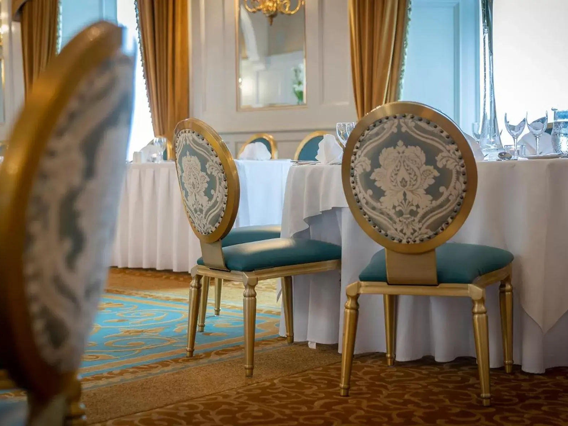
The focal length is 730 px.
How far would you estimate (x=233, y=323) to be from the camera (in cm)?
390

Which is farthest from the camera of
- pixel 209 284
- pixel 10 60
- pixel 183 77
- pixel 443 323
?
pixel 10 60

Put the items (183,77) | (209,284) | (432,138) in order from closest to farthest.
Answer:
(432,138), (209,284), (183,77)

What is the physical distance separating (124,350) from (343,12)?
4.64 meters

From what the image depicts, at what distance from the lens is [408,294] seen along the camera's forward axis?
256 cm

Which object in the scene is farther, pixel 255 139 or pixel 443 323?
pixel 255 139

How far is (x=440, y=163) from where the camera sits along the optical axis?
93.8 inches

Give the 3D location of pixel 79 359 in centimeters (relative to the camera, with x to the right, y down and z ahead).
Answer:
(-23, 17, 84)

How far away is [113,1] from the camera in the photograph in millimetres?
9295

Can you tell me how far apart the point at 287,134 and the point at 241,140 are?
611mm

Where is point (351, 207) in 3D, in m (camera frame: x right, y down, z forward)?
(0.24, -0.02, 2.62)

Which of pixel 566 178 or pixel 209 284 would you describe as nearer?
pixel 566 178

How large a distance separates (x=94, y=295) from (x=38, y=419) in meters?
0.15

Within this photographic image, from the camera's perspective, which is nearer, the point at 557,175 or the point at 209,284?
the point at 557,175

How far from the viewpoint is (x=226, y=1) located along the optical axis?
307 inches

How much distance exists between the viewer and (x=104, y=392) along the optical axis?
263 cm

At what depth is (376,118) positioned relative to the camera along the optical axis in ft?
8.06

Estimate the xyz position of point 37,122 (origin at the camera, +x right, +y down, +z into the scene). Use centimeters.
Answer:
(-23, -8, 68)

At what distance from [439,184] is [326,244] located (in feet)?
2.57

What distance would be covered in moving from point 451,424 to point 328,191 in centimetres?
115

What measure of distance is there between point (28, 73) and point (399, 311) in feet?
27.1

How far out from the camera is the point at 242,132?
7767 millimetres

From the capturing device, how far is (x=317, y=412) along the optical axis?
238cm
